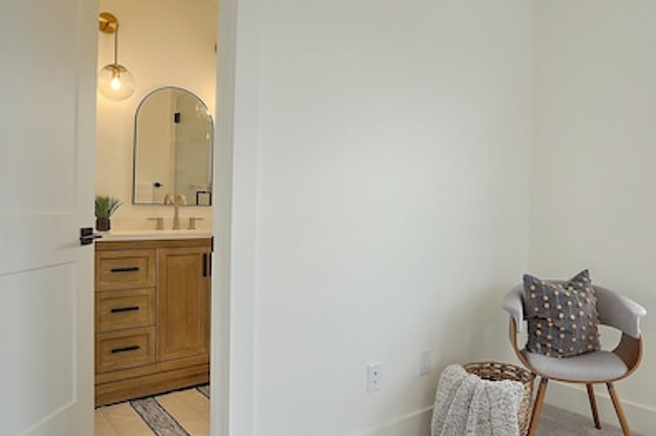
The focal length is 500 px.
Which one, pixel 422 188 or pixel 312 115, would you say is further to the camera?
pixel 422 188

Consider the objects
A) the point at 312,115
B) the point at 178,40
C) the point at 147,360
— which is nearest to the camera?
the point at 312,115

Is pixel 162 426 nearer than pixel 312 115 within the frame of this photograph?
No

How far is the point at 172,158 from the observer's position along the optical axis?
3.53m

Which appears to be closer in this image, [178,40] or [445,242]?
[445,242]

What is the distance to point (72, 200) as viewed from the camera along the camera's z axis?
2000 mm

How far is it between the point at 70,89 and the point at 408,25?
1.39 metres

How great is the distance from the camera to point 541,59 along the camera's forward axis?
278 cm

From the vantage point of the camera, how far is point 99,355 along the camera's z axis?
2797 millimetres

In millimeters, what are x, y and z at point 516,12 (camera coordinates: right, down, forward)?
(1081, -1171, 2718)

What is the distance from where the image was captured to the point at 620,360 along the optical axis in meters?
2.06

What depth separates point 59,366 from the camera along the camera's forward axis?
76.9 inches

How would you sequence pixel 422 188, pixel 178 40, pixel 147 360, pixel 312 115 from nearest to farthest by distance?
pixel 312 115 → pixel 422 188 → pixel 147 360 → pixel 178 40

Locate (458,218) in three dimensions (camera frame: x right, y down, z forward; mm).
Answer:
(669, 4, 2457)

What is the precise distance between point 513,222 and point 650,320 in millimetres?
849

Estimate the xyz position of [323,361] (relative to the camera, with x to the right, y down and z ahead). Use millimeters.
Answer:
(-7, 572, 1992)

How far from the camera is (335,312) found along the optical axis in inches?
79.5

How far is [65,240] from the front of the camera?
196 centimetres

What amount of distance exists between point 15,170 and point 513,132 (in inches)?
91.4

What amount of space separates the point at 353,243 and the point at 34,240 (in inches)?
44.3

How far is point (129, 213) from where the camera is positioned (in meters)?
3.41

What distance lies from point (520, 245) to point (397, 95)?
1.25m

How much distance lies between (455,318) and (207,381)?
64.2 inches
